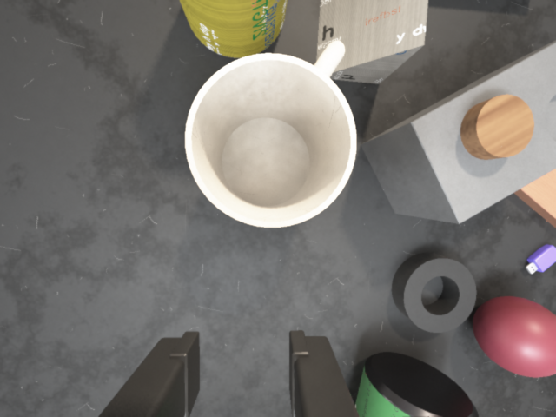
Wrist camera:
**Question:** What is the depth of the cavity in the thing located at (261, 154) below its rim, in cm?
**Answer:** 9

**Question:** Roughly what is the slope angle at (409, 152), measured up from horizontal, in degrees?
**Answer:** 90

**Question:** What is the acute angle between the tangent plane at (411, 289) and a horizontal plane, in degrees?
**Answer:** 0

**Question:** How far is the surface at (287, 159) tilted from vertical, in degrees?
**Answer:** 90

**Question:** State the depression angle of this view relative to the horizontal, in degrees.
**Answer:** 84

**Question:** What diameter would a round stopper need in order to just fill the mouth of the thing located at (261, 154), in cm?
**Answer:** 7

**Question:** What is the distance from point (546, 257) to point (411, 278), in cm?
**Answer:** 13

